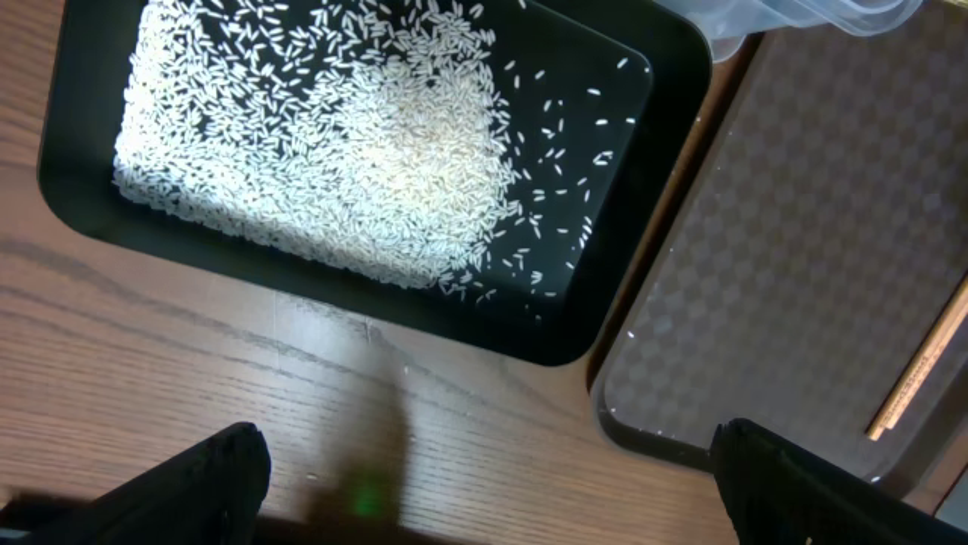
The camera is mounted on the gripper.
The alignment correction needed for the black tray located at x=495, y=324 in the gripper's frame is 0.5 cm to the right and 8.7 cm down.
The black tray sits 29.8 cm from the camera.
